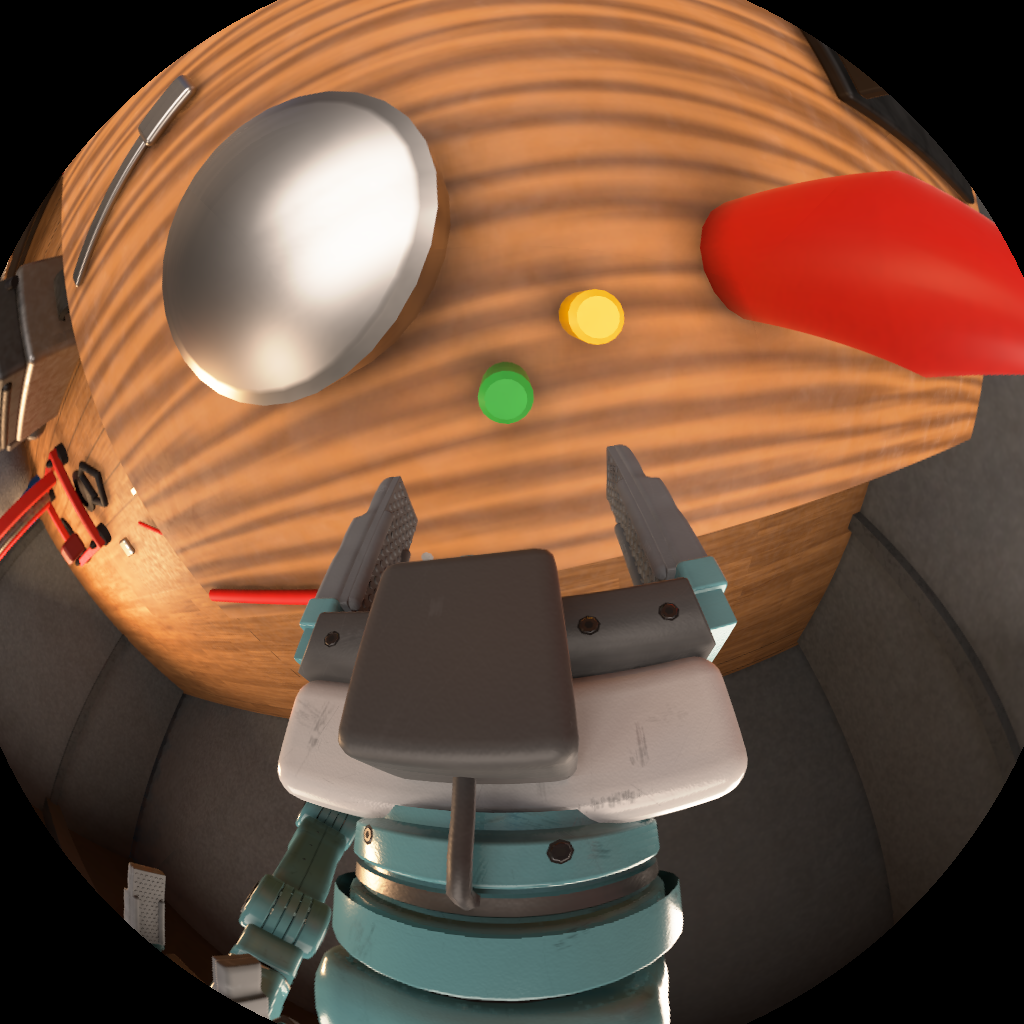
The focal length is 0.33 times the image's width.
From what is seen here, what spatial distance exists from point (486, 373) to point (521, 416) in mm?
45

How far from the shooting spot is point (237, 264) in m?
0.139

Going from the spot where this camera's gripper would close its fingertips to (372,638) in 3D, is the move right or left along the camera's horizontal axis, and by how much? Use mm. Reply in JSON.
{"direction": "left", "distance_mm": 18}

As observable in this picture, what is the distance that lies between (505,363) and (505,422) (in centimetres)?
5.1

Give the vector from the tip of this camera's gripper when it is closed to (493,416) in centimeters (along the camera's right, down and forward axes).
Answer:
(-1.0, -5.5, 7.7)

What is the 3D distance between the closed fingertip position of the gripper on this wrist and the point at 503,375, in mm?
102

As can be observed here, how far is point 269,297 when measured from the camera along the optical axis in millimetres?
160

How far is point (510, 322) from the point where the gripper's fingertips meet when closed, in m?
0.157

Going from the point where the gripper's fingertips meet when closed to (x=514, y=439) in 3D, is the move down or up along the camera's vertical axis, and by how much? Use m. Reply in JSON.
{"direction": "up", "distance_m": 0.051}

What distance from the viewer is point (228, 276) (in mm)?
142

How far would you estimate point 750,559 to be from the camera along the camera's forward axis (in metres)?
1.583

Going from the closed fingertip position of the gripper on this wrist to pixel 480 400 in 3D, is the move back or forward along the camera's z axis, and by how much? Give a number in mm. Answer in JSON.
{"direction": "forward", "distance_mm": 73}

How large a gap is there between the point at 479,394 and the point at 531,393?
3.7 cm

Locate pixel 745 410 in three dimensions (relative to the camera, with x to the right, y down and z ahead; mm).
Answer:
(234, -102, 274)

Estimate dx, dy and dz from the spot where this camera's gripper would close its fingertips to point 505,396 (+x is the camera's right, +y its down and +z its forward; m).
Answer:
(-0.001, -0.067, 0.068)

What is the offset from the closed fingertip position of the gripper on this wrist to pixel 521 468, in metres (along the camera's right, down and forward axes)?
(0.012, -0.027, 0.153)

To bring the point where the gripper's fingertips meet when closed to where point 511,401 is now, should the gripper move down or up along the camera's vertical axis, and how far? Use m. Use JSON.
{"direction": "up", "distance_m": 0.064}

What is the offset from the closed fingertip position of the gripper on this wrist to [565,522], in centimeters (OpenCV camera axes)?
(5.8, 2.3, 18.9)

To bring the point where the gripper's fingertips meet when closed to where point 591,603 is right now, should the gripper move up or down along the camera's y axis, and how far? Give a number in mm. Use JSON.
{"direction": "down", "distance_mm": 33}

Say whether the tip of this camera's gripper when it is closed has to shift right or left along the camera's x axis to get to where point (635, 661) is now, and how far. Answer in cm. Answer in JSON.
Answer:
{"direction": "right", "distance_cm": 2.7}
